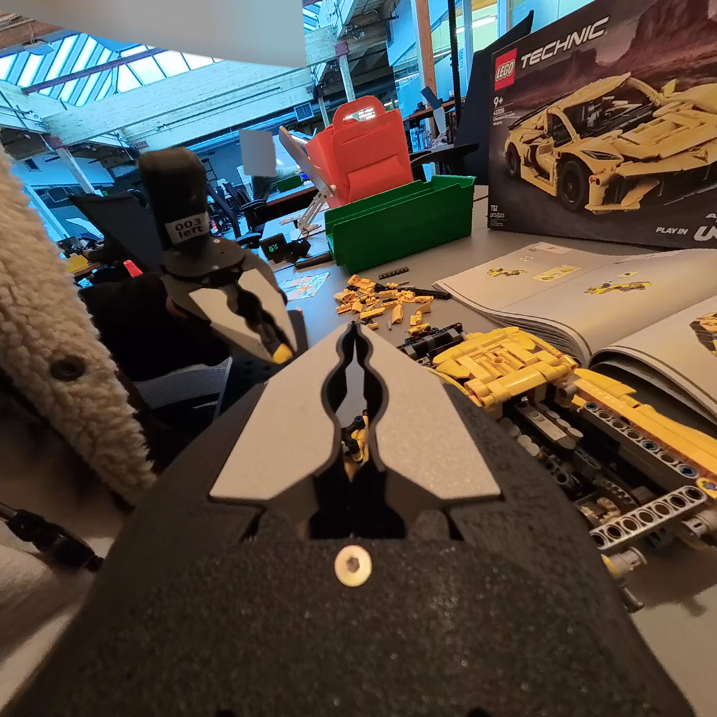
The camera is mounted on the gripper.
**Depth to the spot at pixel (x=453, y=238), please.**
roughly 61.1 cm

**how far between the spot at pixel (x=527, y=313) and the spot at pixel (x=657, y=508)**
roughly 21.4 cm

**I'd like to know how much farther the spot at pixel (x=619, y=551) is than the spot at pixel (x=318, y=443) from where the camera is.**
roughly 5.1 cm

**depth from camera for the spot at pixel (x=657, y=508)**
roughly 13.3 cm

